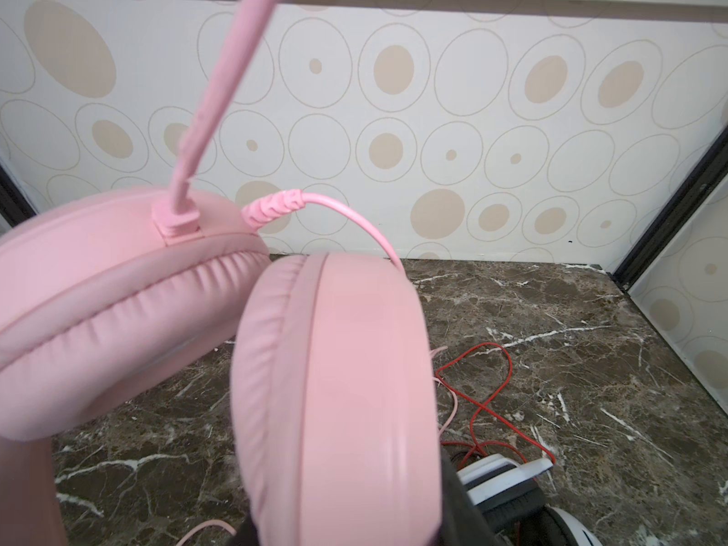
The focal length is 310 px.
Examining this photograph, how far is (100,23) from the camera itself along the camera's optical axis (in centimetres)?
40.1

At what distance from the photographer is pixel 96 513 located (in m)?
0.33

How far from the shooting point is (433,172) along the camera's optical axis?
1.772ft

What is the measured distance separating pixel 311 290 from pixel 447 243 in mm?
593

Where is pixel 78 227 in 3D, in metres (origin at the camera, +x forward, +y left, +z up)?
(0.088, 0.082, 0.012)

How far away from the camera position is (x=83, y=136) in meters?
0.49

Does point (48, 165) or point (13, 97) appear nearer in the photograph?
point (13, 97)

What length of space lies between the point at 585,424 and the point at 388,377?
495 millimetres

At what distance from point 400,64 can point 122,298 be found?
18.27 inches

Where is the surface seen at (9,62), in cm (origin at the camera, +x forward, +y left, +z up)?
(42.8, 49.9, 27.8)

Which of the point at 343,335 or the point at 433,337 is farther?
the point at 433,337

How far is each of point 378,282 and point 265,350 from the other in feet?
0.10

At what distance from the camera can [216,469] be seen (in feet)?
1.19

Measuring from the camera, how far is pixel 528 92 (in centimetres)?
45.7

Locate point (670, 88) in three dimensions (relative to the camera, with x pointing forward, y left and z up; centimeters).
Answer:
(45.2, -45.6, 25.8)

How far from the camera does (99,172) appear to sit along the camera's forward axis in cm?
53.3

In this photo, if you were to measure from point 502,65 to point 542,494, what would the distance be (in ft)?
1.67

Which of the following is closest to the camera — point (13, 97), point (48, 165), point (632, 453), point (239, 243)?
point (239, 243)

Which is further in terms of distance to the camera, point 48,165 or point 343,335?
point 48,165

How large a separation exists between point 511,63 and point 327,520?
21.31 inches

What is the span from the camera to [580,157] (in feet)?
1.71

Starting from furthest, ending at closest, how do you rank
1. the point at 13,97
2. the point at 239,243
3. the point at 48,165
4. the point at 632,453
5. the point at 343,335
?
the point at 48,165, the point at 13,97, the point at 632,453, the point at 239,243, the point at 343,335

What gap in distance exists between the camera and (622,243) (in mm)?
633
